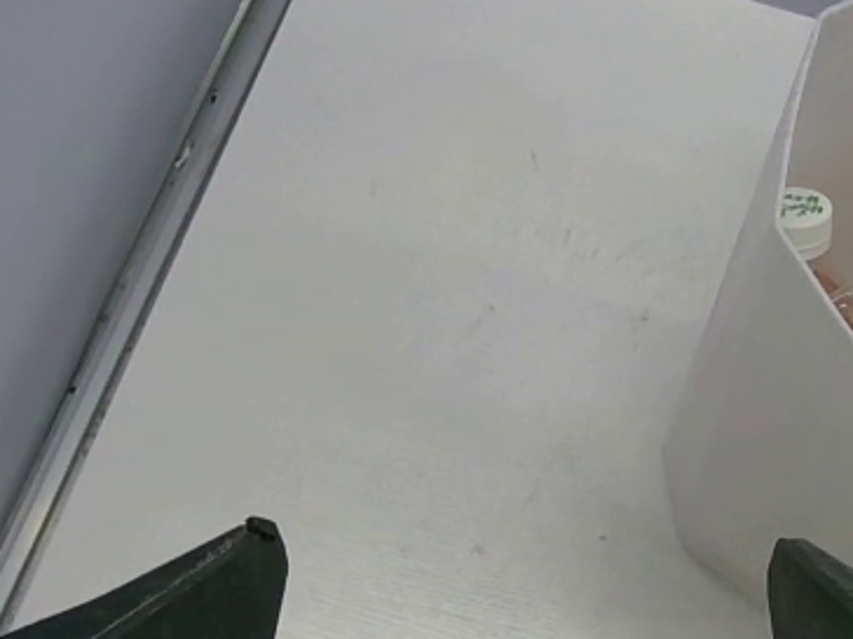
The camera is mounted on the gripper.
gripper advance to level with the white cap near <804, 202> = 22.0 centimeters.
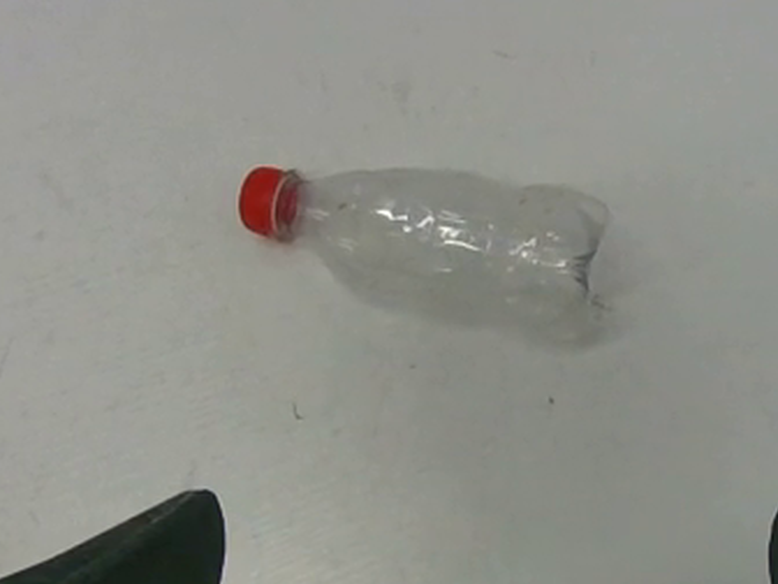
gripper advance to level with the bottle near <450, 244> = 20.5 centimeters.
